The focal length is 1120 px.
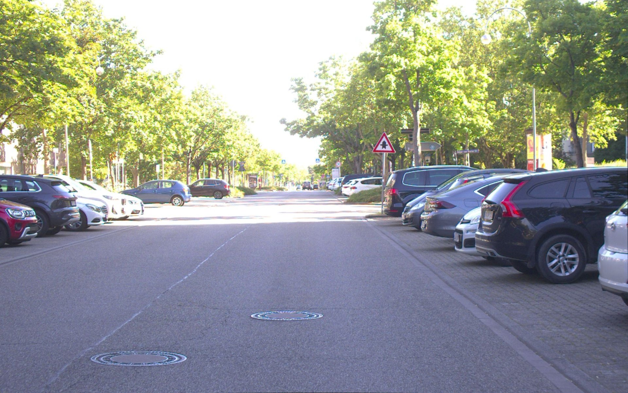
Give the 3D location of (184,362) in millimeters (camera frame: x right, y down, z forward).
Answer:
(-1051, 1388, 9238)

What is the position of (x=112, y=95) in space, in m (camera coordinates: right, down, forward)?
(-10.57, -5.10, 59.34)

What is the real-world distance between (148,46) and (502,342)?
5146 centimetres

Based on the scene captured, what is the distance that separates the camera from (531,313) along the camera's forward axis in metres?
12.4

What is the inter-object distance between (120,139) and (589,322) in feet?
173

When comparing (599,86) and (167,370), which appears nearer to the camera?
(167,370)

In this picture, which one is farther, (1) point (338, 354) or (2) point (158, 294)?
(2) point (158, 294)

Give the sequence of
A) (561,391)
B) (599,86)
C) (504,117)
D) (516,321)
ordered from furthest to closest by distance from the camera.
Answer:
(504,117), (599,86), (516,321), (561,391)

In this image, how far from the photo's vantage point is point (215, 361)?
9.26 m

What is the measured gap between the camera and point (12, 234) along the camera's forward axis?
24.6 m

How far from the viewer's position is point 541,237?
1479 centimetres

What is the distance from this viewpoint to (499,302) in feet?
44.3

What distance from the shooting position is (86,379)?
8.45 m

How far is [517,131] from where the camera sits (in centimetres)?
6973

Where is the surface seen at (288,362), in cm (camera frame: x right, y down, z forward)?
(-20, 141, 938)

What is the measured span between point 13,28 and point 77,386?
32.2 meters

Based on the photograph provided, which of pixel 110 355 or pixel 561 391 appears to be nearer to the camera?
pixel 561 391

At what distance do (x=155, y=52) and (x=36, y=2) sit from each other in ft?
78.6

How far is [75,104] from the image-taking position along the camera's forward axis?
147ft

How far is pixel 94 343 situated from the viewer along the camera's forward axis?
10.1 m

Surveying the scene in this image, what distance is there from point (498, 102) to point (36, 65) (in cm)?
3744

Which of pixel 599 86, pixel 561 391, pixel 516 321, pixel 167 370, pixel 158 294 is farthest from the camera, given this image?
pixel 599 86

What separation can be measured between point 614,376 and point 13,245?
746 inches
